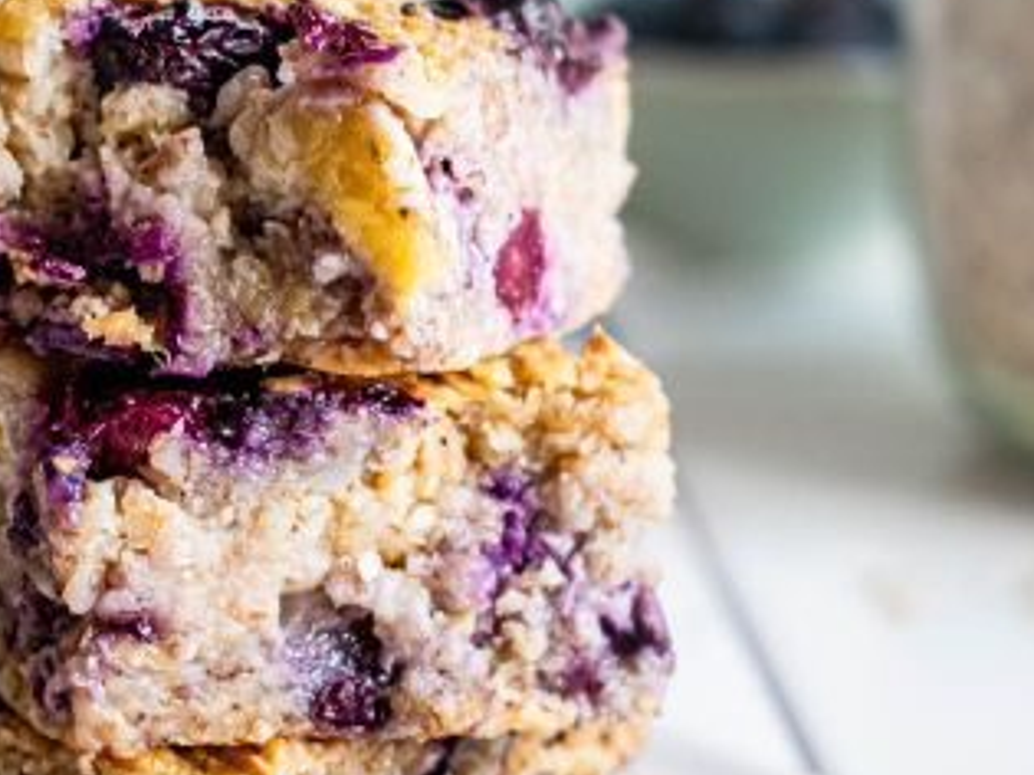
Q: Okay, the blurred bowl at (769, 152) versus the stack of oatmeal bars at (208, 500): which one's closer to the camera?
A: the stack of oatmeal bars
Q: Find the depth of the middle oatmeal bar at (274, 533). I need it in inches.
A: 15.3 inches
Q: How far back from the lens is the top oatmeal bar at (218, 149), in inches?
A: 15.0 inches
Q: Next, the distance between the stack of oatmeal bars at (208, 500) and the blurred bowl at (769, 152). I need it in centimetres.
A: 34.3 centimetres
